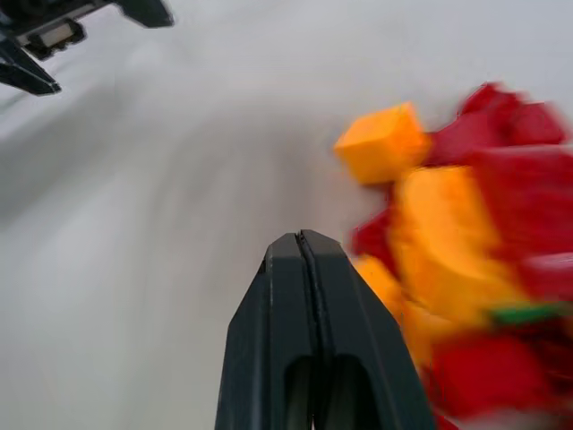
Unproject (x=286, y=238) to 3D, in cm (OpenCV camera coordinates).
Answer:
(0.1, 0.6, 8.9)

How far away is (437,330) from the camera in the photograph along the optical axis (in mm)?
117

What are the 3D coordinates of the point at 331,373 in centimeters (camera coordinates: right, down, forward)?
(0.8, 2.7, 6.0)

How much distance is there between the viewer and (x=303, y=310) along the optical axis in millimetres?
63

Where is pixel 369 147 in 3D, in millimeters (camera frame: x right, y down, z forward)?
(40, -31, 162)

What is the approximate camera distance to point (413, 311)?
12.4 cm

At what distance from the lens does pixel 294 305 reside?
6.4 centimetres

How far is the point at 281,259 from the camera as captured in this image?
0.07 metres

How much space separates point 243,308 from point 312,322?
0.01 meters

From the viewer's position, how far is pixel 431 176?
132 mm

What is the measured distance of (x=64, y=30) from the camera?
20.5 cm

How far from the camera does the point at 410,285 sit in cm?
12.5

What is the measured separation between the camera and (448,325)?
0.12m
